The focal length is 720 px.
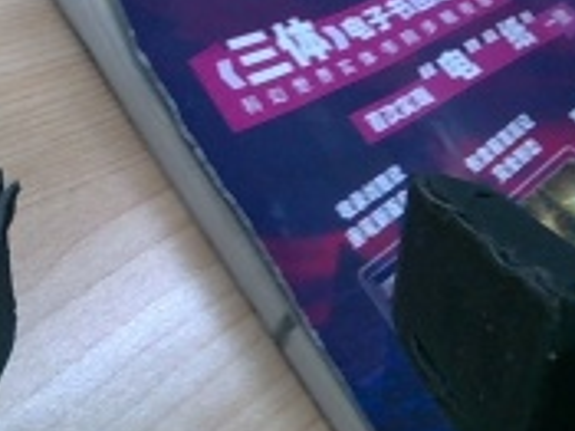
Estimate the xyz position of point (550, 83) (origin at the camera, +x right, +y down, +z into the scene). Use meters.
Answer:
(0.078, -0.040, 0.234)

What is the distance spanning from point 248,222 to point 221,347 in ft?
0.092

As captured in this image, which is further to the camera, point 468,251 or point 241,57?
point 241,57

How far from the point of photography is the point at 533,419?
8.3 centimetres

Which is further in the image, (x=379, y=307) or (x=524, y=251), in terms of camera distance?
(x=379, y=307)

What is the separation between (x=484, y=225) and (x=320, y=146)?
0.092 meters

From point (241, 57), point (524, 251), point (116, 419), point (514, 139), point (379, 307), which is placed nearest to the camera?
point (524, 251)

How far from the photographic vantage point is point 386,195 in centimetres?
18.4

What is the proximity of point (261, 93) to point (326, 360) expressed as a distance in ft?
0.238

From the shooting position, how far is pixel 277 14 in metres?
0.209

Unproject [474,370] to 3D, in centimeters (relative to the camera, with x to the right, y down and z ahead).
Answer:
(2.3, 1.9, 9.3)

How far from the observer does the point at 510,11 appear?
9.86 inches

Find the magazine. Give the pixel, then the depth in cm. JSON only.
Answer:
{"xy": [487, 116], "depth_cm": 21.5}

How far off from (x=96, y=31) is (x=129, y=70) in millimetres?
17

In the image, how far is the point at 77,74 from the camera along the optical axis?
18.6cm

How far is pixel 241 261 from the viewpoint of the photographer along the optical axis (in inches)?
6.38

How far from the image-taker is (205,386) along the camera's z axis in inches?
5.85

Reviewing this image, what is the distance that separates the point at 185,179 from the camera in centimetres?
17.0
